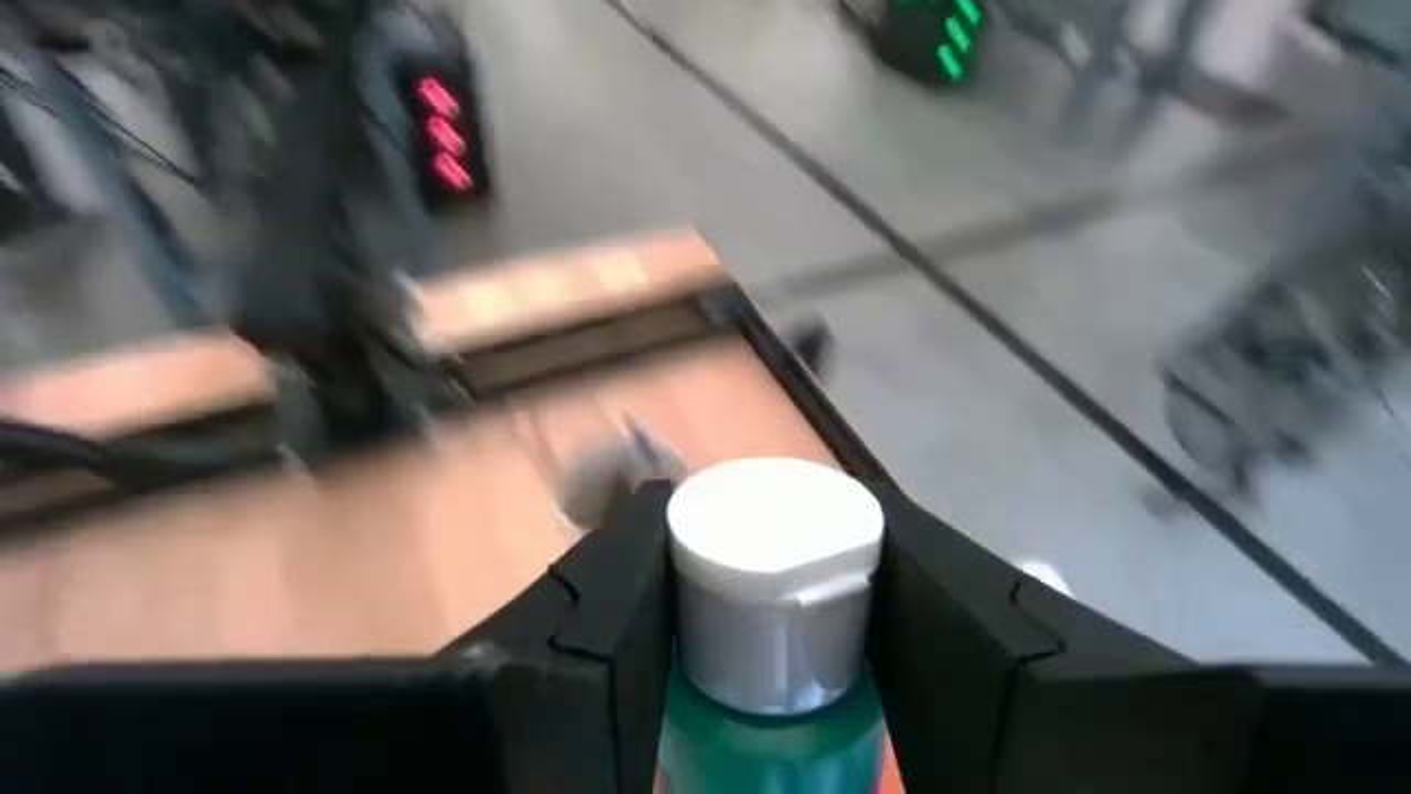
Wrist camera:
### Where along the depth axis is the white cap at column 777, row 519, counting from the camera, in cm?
Maybe 8.8 cm.

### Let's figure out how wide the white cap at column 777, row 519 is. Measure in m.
It measures about 0.026 m.

